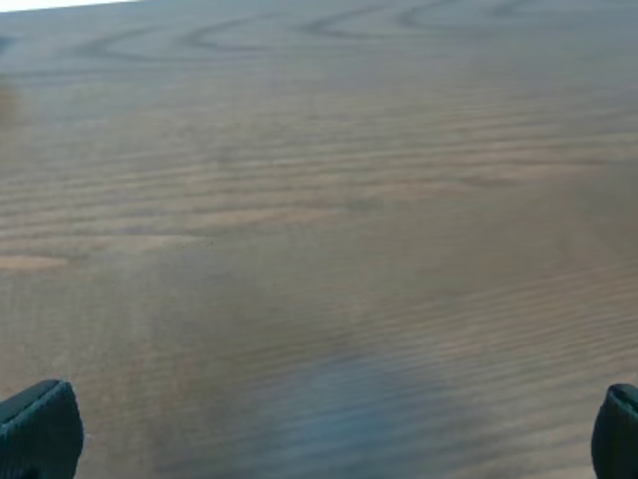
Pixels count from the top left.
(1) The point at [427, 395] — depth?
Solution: About 25.7 cm.
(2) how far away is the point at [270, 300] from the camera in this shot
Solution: That's 29.4 cm.
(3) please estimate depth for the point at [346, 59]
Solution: 47.4 cm from the camera.
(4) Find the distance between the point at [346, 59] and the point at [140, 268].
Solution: Best guess: 26.7 cm.
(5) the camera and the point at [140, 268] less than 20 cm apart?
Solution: no
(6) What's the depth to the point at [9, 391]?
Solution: Looks like 25.6 cm.
